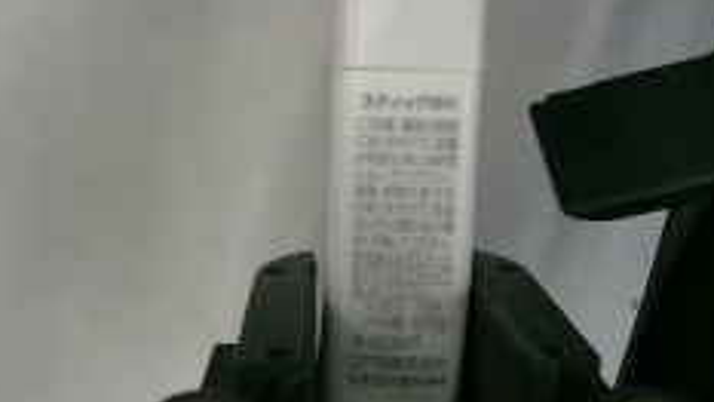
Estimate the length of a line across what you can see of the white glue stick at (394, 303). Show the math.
Real size ≈ 1.7 cm
Edge pixels: (326, 301), (467, 306)
Apparent size = √((467 − 326)² + (306 − 301)²) = 141 px
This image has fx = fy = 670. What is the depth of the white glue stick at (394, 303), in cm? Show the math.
Distance from the camera = focal length × real size ÷ apparent size = 670 × 1.7 ÷ 141 = 8.1 cm
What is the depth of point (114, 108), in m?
0.16
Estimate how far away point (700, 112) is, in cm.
11.5
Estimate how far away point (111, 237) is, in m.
0.16
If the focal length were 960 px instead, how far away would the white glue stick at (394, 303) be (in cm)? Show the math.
Distance from the camera = focal length × real size ÷ apparent size = 960 × 1.7 ÷ 141 = 11.6 cm
